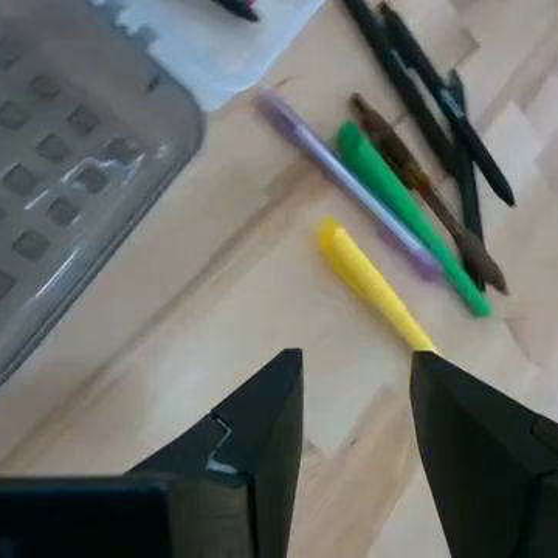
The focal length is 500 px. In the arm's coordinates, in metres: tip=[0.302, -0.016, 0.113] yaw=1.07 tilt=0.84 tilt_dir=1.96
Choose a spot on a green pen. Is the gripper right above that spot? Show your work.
Green pen: pixel (361, 157)
Going straight down, the gripper lands at: (179, 395)
Gap right in the image ~ 0.082 m
Gap up in the image ~ 0.121 m
Image right, in the arm's axes = (cos(yaw), sin(yaw)) = (cos(1.07), sin(1.07)) = (0.480, 0.877)
Image up, in the arm's axes = (-sin(yaw), cos(yaw)) = (-0.877, 0.480)
Move = gap right * image right + gap up * image up = 0.082 * (0.480, 0.877) + 0.121 * (-0.877, 0.480) = (-0.067, 0.130) m
Goal = tip + move = (0.302, -0.016) + (-0.067, 0.130) = (0.235, 0.114) m
Length of the move = sqrt((-0.067)**2 + 0.130**2) = 0.146 m
Lined up (within 0.02 m)? 0.146 >= 0.02, so no
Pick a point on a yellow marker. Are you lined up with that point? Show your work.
Yellow marker: pixel (351, 264)
Going straight down, the gripper lands at: (179, 395)
Gap right in the image ~ 0.075 m
Gap up in the image ~ 0.063 m
Image right, in the arm's axes = (cos(yaw), sin(yaw)) = (cos(1.07), sin(1.07)) = (0.480, 0.877)
Image up, in the arm's axes = (-sin(yaw), cos(yaw)) = (-0.877, 0.480)
Move = gap right * image right + gap up * image up = 0.075 * (0.480, 0.877) + 0.063 * (-0.877, 0.480) = (-0.019, 0.096) m
Goal = tip + move = (0.302, -0.016) + (-0.019, 0.096) = (0.283, 0.080) m
Length of the move = sqrt((-0.019)**2 + 0.096**2) = 0.098 m
Lined up (within 0.02 m)? 0.098 >= 0.02, so no
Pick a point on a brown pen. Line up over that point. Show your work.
Brown pen: pixel (479, 262)
Going straight down, the gripper lands at: (179, 395)
Gap right in the image ~ 0.161 m
Gap up in the image ~ 0.077 m
Image right, in the arm's axes = (cos(yaw), sin(yaw)) = (cos(1.07), sin(1.07)) = (0.480, 0.877)
Image up, in the arm's axes = (-sin(yaw), cos(yaw)) = (-0.877, 0.480)
Move = gap right * image right + gap up * image up = 0.161 * (0.480, 0.877) + 0.077 * (-0.877, 0.480) = (0.010, 0.178) m
Goal = tip + move = (0.302, -0.016) + (0.010, 0.178) = (0.312, 0.162) m
Length of the move = sqrt(0.010**2 + 0.178**2) = 0.178 m
Lined up before the move (within 0.02 m)? 0.178 >= 0.02, so no
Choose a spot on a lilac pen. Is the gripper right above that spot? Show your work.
Lilac pen: pixel (275, 109)
Going straight down, the gripper lands at: (179, 395)
Gap right in the image ~ 0.035 m
Gap up in the image ~ 0.136 m
Image right, in the arm's axes = (cos(yaw), sin(yaw)) = (cos(1.07), sin(1.07)) = (0.480, 0.877)
Image up, in the arm's axes = (-sin(yaw), cos(yaw)) = (-0.877, 0.480)
Move = gap right * image right + gap up * image up = 0.035 * (0.480, 0.877) + 0.136 * (-0.877, 0.480) = (-0.102, 0.096) m
Goal = tip + move = (0.302, -0.016) + (-0.102, 0.096) = (0.200, 0.080) m
Length of the move = sqrt((-0.102)**2 + 0.096**2) = 0.140 m
Lined up (within 0.02 m)? 0.140 >= 0.02, so no
